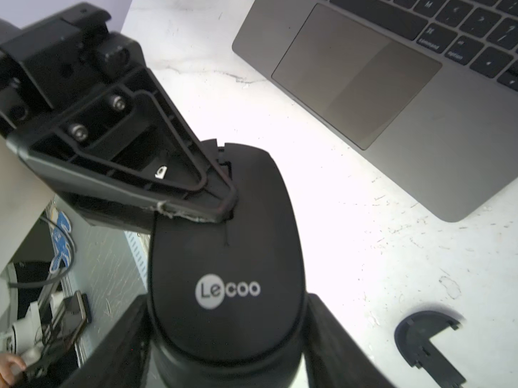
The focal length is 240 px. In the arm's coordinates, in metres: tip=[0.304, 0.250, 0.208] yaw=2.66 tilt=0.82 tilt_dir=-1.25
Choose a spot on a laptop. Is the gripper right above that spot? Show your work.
Laptop: at (422, 55)
Where the gripper would land: (225, 308)
Gap right in the image ≈ 0.071 m
Gap up in the image ≈ 0.151 m
Image right, in the arm's axes = (cos(yaw), sin(yaw)) = (cos(2.66), sin(2.66)) = (-0.886, 0.463)
Image up, in the arm's axes = (-sin(yaw), cos(yaw)) = (-0.463, -0.886)
Move = gap right · image right + gap up · image up = 0.071 · (-0.886, 0.463) + 0.151 · (-0.463, -0.886) = (-0.133, -0.101) m
Target = tip + move = (0.304, 0.250) + (-0.133, -0.101) = (0.171, 0.149) m
Length of the move = √((-0.133)² + (-0.101)²) = 0.167 m
Lined up (within 0.02 m)? 0.167 ≥ 0.02, so no
